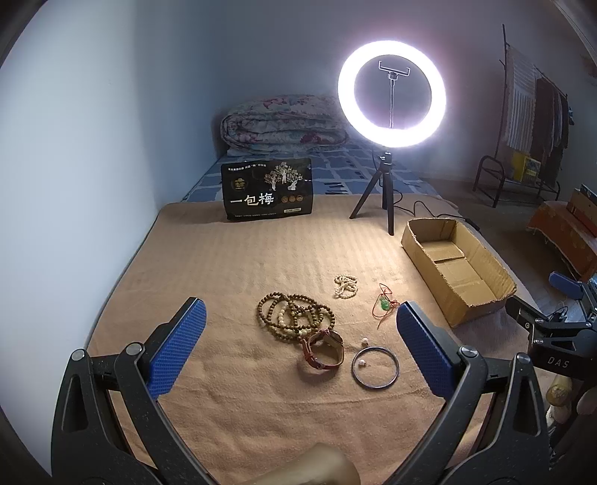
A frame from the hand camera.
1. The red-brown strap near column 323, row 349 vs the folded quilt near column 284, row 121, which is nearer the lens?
The red-brown strap.
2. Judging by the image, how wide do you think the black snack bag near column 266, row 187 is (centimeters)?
Roughly 15.3 cm.
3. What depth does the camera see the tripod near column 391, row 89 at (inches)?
Roughly 16.0 in.
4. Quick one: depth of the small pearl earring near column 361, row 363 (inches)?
Roughly 11.0 in.
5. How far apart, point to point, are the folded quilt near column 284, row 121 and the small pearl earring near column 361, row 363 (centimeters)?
Roughly 117.0 cm.
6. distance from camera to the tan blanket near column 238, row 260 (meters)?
Roughly 0.471 m.
